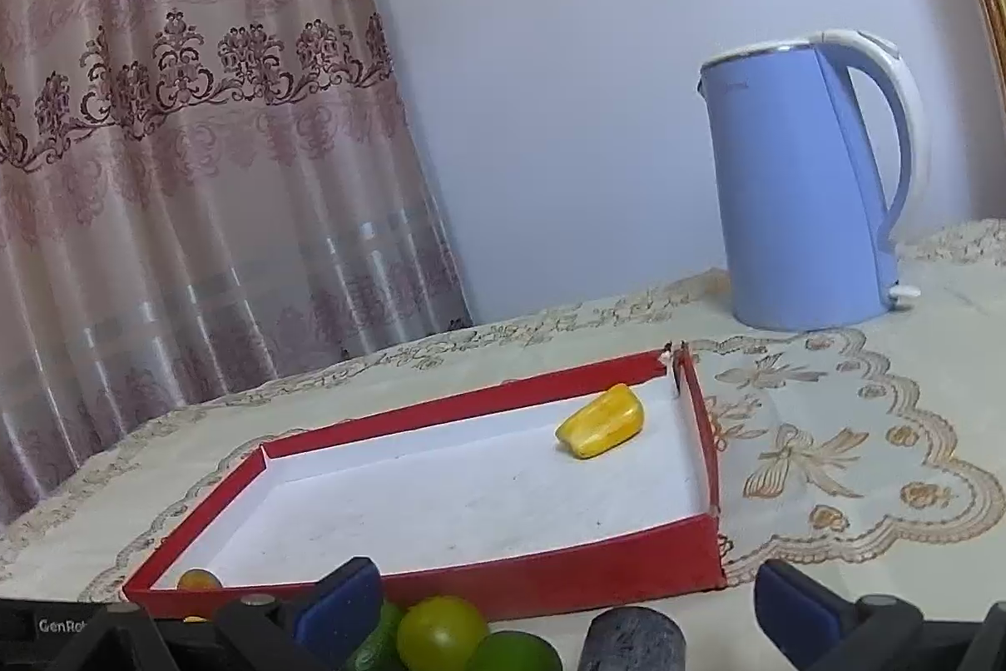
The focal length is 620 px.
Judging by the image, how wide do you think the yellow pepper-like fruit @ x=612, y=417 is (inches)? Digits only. 1.1
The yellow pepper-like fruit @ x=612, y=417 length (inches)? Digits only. 1.9
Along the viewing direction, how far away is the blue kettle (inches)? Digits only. 17.2
